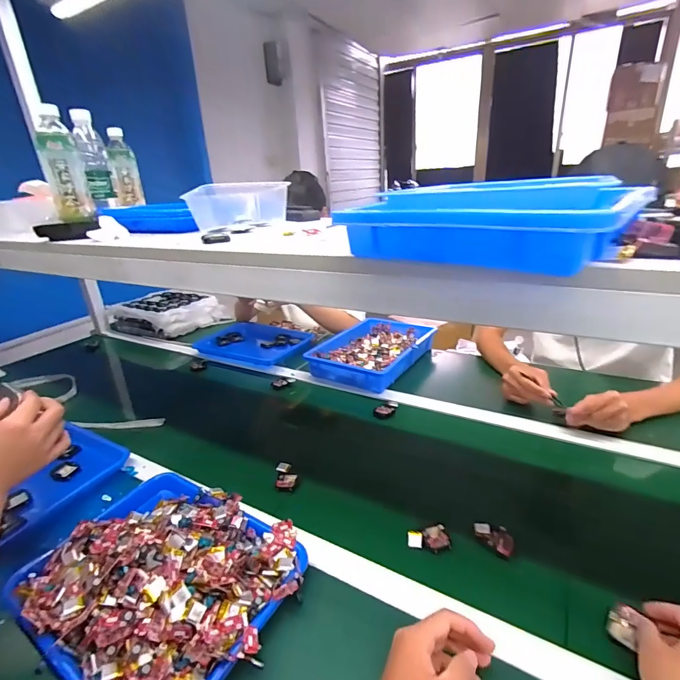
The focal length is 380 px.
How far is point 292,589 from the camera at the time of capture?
1.506ft

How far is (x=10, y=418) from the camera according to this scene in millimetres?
467

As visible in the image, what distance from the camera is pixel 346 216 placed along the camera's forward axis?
0.336 meters

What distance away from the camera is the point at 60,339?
1.849 metres

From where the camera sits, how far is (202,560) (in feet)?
1.528

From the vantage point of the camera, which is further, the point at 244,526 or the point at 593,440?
the point at 593,440

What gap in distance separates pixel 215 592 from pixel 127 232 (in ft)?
1.798

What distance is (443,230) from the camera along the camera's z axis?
0.313m

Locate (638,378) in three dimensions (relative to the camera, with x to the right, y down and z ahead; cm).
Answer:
(72.4, 9.4, 93.1)

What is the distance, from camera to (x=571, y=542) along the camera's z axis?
2.317 ft

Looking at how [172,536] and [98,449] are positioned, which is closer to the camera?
[172,536]

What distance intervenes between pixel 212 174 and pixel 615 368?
227.0 centimetres

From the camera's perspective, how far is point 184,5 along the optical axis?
1.840 metres

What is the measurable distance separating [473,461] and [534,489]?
0.276 metres

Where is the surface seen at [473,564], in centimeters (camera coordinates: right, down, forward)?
(17.9, 30.1, 51.5)

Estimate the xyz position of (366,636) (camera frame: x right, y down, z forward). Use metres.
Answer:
(0.034, 0.382, 0.495)

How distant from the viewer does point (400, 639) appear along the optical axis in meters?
0.368

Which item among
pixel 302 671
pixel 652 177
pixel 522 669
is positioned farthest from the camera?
pixel 652 177

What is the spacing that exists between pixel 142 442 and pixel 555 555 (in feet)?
2.812

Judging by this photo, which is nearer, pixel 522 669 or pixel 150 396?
pixel 522 669

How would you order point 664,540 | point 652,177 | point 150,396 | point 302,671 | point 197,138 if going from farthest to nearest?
point 197,138
point 150,396
point 652,177
point 664,540
point 302,671

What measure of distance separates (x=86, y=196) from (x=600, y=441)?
41.67 inches

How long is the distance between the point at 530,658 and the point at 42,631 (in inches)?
20.71
